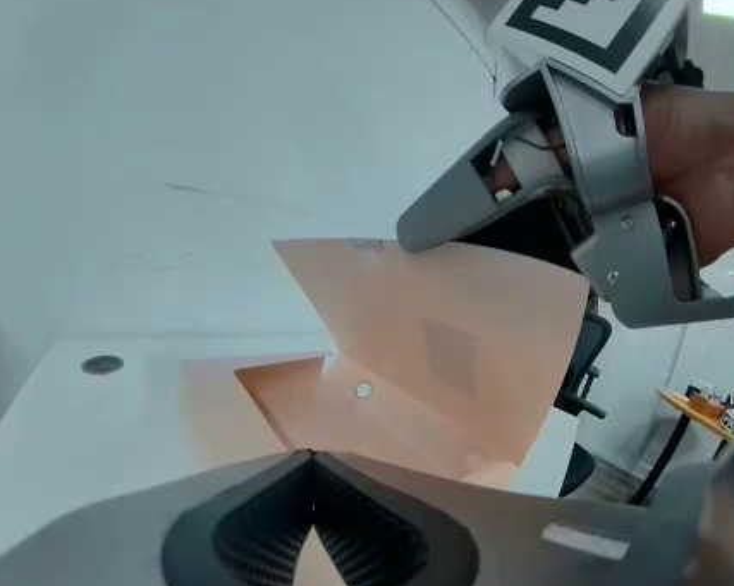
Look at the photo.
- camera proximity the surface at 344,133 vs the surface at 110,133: the surface at 110,133
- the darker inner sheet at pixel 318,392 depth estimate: 14.8 inches
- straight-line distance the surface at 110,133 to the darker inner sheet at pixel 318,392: 23.1 inches
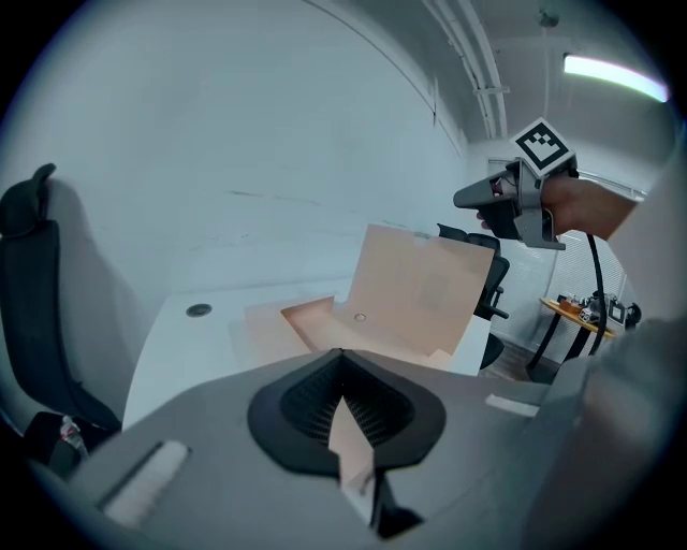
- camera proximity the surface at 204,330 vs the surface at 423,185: the surface at 204,330
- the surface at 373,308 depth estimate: 16.4 inches
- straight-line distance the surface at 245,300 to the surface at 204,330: 6.3 inches
